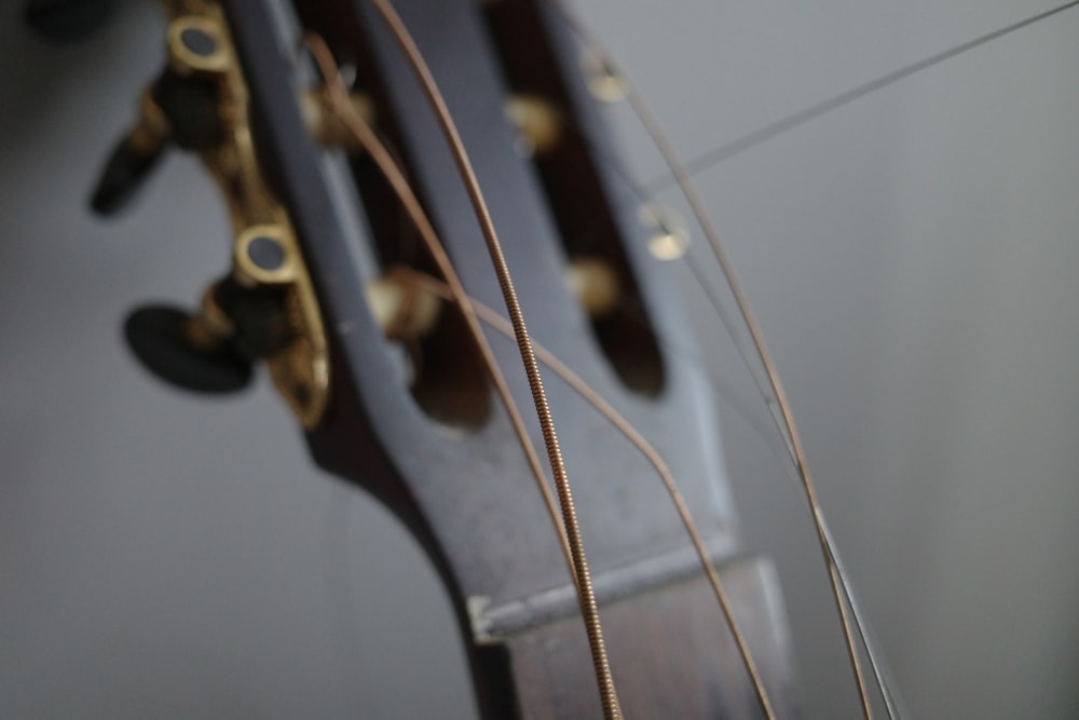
is the black tuner button at (185,352) closer than 40 centimetres to the camera
Write 1 for yes and 0 for no.
Answer:
1
How far away from the viewer does the tuner knob at (210,337) sit?
Answer:
25.2 centimetres.
What is the distance between the black tuner button at (185,352) and the tuner knob at (210,337), measured point to point?
Answer:
0.5 centimetres.
How much deeper does the point at (179,545) sit in the image than the point at (754,585)?
Answer:
6.1 centimetres.
I'm checking: the point at (685,474) further than 54 centimetres from the camera? Write 1 for yes and 0 for no.
Answer:
0
Using depth, how far is the point at (754,585) from the point at (401,407)?
Answer:
6.4 centimetres.
Along the viewing direction, how far away is the point at (401,407)?
Answer:
24.7 centimetres.
